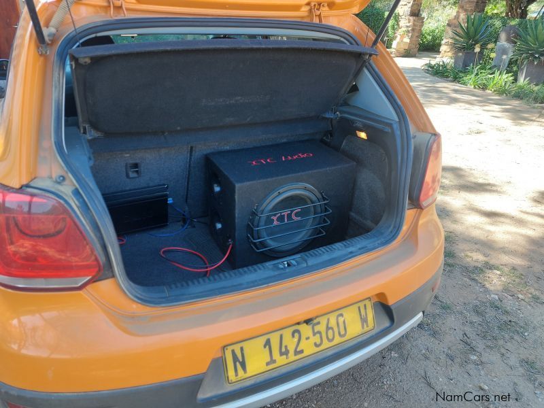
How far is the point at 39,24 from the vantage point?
45.3 inches

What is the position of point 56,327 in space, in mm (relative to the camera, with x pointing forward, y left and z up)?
(1125, 605, -347)

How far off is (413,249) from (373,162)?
53cm

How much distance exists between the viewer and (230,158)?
83.4 inches

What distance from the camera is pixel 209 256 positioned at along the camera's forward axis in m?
2.23

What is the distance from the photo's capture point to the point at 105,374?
1.15 metres

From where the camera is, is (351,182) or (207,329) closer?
(207,329)

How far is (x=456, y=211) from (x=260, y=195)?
253 cm

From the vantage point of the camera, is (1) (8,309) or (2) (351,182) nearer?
(1) (8,309)

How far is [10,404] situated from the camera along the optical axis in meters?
1.19

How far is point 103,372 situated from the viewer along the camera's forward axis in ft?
3.76

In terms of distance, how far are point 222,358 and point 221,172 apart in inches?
37.9

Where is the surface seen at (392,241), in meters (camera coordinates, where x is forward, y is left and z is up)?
(1.71, -0.51, -0.16)

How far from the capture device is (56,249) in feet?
3.78

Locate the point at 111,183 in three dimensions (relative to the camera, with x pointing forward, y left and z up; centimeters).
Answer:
(212, 85, 11)

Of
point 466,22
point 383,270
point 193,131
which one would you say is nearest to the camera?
point 383,270

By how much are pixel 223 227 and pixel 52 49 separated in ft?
3.81

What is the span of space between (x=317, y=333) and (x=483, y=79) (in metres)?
9.96

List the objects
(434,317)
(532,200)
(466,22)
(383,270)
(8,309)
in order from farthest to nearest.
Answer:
(466,22) > (532,200) > (434,317) > (383,270) > (8,309)

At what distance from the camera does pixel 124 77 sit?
1501 millimetres

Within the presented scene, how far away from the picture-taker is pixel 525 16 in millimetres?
16688

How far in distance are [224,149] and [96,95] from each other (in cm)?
82
